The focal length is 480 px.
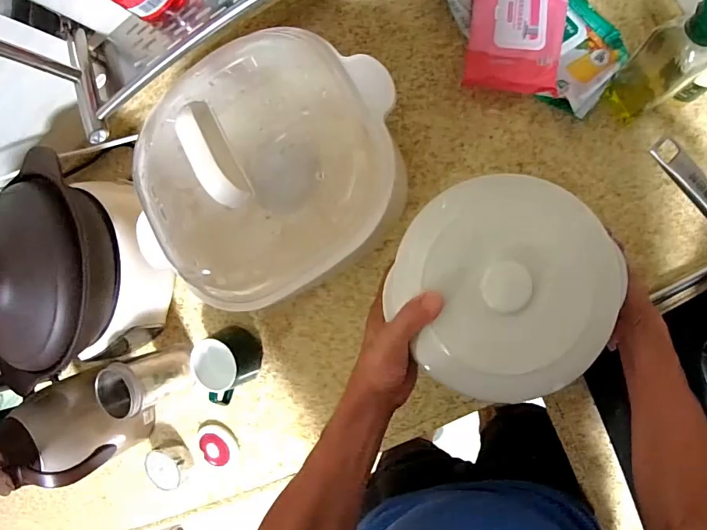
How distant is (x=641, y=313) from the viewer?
1.377 ft

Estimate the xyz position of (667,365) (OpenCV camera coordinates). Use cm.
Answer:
(30.4, 9.5, 38.9)

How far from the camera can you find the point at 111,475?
732 millimetres

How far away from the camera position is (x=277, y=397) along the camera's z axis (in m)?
0.638

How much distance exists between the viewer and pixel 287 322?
2.046 feet

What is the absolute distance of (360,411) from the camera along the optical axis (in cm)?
41.9

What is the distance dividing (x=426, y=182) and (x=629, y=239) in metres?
0.257

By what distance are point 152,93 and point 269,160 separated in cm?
30.2

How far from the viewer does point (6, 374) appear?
1.705ft

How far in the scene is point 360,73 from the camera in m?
0.432

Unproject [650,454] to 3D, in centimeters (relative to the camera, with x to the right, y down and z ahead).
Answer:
(27.4, 17.5, 36.1)

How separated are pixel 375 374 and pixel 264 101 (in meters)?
0.285

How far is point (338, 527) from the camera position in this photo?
386 mm

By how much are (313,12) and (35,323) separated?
525 millimetres

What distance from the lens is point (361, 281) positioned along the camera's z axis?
0.591 m

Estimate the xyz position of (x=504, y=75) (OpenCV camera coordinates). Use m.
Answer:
(0.164, -0.217, 0.496)
